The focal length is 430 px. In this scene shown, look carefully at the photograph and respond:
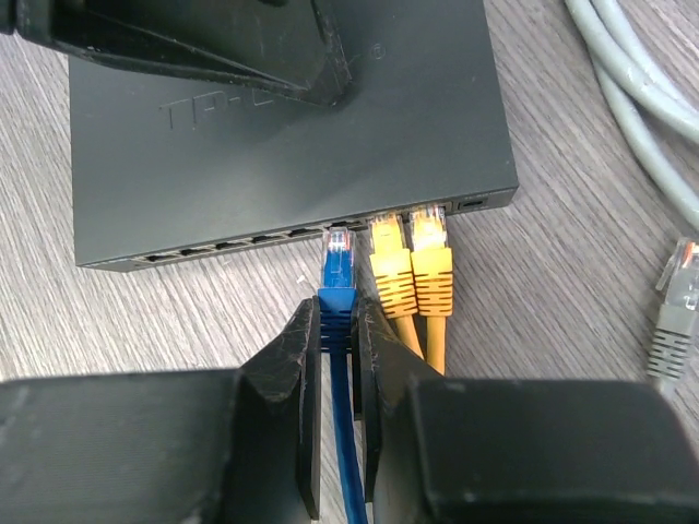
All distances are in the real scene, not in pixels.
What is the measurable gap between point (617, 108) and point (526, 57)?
37 millimetres

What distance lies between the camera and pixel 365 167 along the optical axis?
137mm

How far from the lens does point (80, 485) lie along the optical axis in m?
0.029

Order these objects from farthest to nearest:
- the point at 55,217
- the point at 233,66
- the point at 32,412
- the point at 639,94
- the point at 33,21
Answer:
the point at 55,217 → the point at 639,94 → the point at 233,66 → the point at 33,21 → the point at 32,412

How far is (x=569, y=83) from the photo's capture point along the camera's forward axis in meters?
0.150

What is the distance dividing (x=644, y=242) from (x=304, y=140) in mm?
117

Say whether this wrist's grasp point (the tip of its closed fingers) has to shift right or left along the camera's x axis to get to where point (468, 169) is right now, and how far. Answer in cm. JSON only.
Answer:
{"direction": "right", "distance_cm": 3.8}

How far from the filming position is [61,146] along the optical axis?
19.6 cm

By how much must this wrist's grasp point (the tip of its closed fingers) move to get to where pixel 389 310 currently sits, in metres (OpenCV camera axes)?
(0.015, -0.002, -0.009)

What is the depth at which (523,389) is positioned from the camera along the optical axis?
34 mm

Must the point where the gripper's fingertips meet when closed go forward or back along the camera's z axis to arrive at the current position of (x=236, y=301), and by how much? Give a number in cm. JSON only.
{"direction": "forward", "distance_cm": 1.9}

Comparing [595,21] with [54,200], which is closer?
[595,21]

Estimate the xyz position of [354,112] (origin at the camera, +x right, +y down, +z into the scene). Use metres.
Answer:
(0.001, -0.048, 0.139)

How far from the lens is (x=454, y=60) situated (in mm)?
134

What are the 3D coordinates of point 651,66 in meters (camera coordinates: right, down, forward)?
(0.095, -0.062, 0.134)

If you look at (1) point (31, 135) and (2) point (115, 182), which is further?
(1) point (31, 135)

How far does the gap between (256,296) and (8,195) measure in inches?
5.39

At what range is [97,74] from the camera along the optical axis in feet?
0.534

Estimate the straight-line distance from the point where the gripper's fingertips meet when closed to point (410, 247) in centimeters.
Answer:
3.3

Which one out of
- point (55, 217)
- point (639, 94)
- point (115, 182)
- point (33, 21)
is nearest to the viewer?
point (33, 21)

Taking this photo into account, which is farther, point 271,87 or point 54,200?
point 54,200

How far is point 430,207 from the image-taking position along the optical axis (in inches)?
5.44

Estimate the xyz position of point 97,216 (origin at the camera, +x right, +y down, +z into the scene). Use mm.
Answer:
(-93, -16, 156)

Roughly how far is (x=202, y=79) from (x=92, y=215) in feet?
0.265

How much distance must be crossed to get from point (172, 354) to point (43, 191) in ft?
0.334

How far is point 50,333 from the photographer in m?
0.186

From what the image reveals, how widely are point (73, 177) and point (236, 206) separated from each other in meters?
0.069
